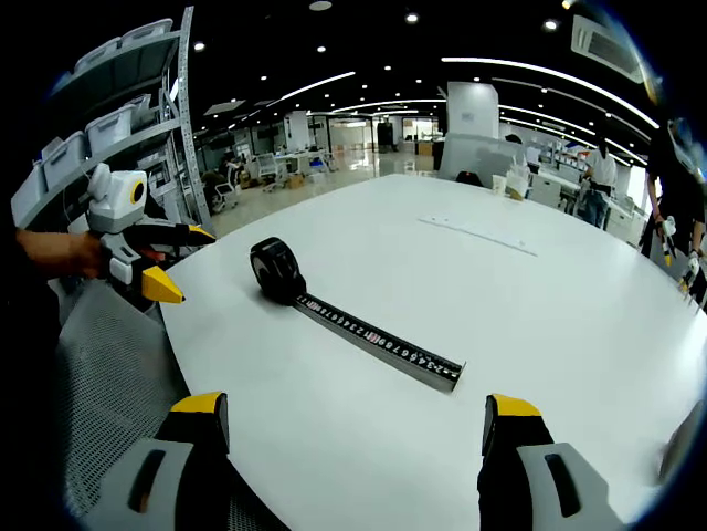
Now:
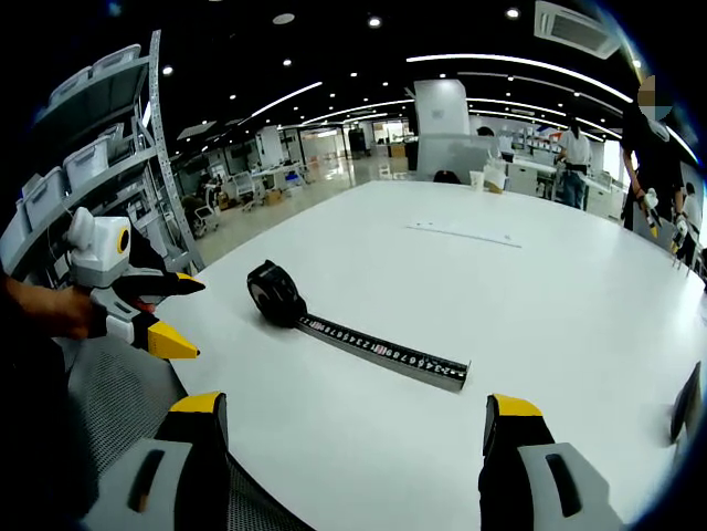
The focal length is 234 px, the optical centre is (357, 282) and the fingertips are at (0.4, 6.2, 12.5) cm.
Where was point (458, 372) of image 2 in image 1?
[452, 372]
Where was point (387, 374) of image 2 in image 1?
[379, 365]
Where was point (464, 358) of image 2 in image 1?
[459, 358]
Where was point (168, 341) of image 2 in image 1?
[158, 284]
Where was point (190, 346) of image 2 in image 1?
[177, 292]
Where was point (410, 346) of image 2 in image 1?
[404, 338]
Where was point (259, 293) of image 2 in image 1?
[260, 267]
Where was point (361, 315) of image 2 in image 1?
[361, 301]
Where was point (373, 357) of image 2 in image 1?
[366, 345]
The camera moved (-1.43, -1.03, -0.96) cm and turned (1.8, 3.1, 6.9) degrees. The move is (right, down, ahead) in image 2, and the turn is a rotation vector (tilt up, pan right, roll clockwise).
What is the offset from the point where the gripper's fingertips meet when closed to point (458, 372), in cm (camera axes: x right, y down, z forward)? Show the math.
Match in image 1: (452, 372)
Lens distortion: too large to triangulate
Estimated depth ≈ 21.3 cm
Right of the camera ≈ 10.5 cm
Down from the camera ≈ 9.4 cm
Offset = (right, down, depth) - fingertips = (10.5, 9.4, 21.3) - (0.4, 6.2, 12.5) = (10.1, 3.2, 8.8) cm
Would closing now pinch that exact spot? no
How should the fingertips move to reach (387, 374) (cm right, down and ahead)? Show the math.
Match in image 1: (379, 365)
Lens distortion: too large to triangulate
Estimated depth ≈ 24.5 cm
Right of the camera ≈ 3.3 cm
Down from the camera ≈ 10.2 cm
Offset = (right, down, depth) - fingertips = (3.3, 10.2, 24.5) - (0.4, 6.2, 12.5) = (2.9, 4.0, 12.0) cm
Would closing now pinch that exact spot? no
